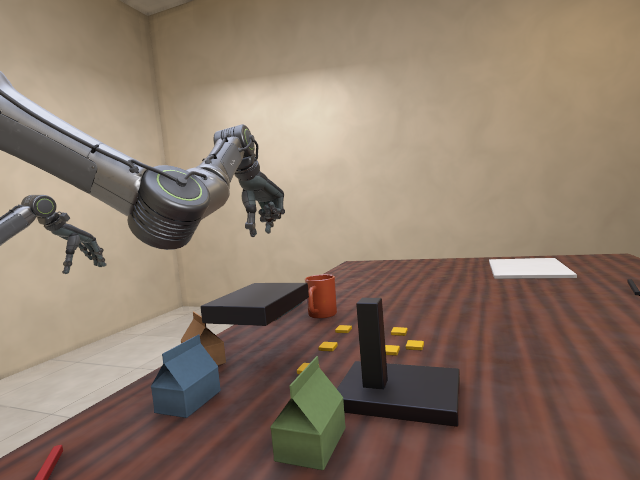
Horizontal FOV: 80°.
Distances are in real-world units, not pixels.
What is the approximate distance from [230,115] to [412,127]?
72.29 inches

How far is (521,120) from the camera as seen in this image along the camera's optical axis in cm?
295.9

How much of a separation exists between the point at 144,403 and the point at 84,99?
11.950 ft

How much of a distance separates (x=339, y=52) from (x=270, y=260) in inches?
81.42

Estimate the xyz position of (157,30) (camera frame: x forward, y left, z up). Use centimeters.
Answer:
(406.7, 173.8, 224.0)

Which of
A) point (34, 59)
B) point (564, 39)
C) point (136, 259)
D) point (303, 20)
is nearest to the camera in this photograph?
point (564, 39)

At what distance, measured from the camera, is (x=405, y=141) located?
3288 millimetres

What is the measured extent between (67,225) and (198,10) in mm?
3467

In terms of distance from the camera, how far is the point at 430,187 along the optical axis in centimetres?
325.9

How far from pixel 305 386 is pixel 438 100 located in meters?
3.191

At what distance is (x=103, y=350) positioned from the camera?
3.096m

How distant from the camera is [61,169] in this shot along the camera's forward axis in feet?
1.804

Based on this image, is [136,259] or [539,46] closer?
[539,46]

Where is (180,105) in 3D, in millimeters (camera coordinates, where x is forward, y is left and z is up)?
(4074, 1494, 1441)

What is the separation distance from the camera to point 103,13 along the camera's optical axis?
11.752ft

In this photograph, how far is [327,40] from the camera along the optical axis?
342.8 centimetres

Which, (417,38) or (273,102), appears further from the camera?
(273,102)

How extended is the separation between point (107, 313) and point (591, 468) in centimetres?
383.5

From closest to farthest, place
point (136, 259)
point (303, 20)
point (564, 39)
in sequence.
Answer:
point (564, 39) < point (303, 20) < point (136, 259)

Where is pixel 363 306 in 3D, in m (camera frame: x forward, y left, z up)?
(0.512, -0.059, -0.090)

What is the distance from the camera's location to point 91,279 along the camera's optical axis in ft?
10.970

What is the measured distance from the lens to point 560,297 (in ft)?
3.064
